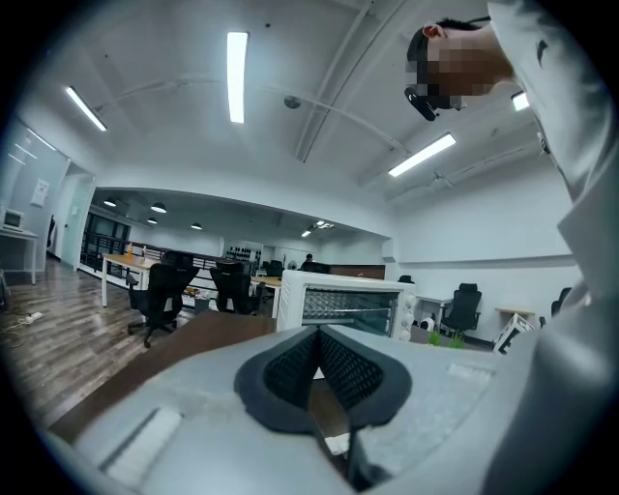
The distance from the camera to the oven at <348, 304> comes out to 0.59 m.
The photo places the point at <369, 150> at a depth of 2.26 m.
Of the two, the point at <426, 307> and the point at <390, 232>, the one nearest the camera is the point at <426, 307>.
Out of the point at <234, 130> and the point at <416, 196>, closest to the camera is the point at <234, 130>.
